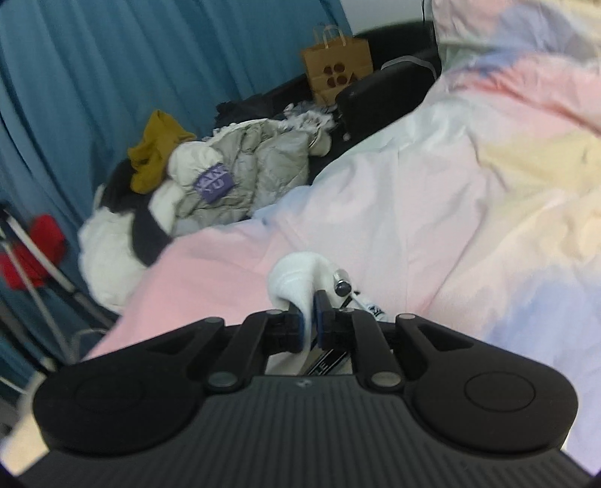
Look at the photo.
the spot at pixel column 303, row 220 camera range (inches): 10.9
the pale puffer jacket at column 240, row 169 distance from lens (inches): 29.3
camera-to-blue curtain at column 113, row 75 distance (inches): 32.2
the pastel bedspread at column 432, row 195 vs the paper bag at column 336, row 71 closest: pastel bedspread
